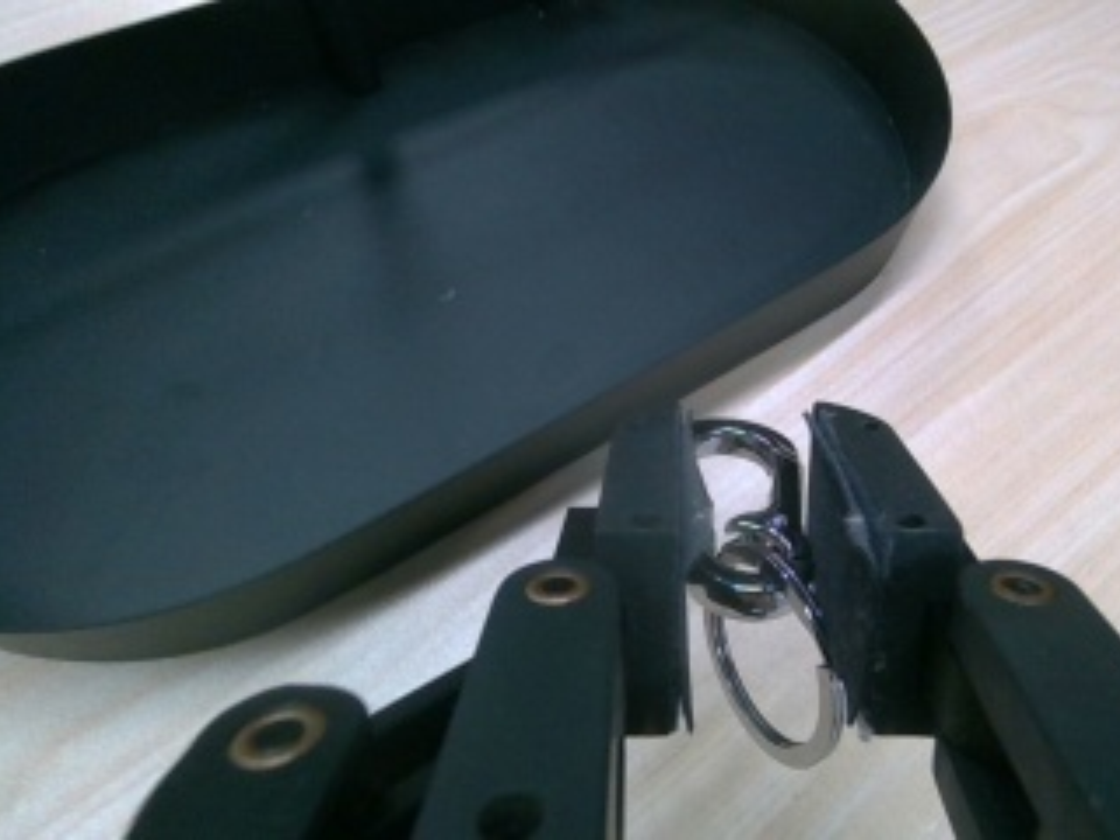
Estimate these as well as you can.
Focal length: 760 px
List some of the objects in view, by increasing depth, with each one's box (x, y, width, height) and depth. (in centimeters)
1. black plastic part: [413, 560, 210, 276]; 6.6 cm
2. black plastic part: [130, 686, 241, 154]; 6.7 cm
3. black plastic part: [808, 402, 165, 333]; 9.2 cm
4. black plastic part: [595, 406, 119, 329]; 9.8 cm

